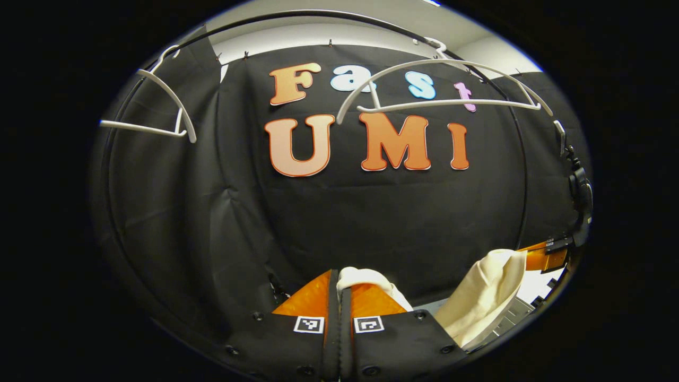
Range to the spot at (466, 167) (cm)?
about 71.2 cm
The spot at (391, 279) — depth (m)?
about 0.848 m
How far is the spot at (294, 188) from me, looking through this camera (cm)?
about 72.6 cm
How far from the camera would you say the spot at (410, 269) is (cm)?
about 82.9 cm
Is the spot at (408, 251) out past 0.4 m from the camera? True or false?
true
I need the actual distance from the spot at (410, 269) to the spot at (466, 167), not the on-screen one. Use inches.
about 28.3 in
